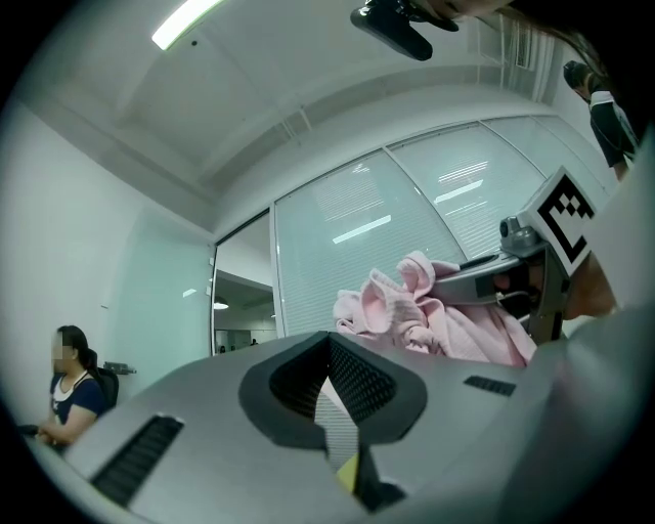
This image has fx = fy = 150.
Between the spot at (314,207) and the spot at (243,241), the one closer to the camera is the spot at (314,207).
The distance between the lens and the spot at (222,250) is 1.856 m.
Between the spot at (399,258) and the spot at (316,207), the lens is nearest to the spot at (399,258).
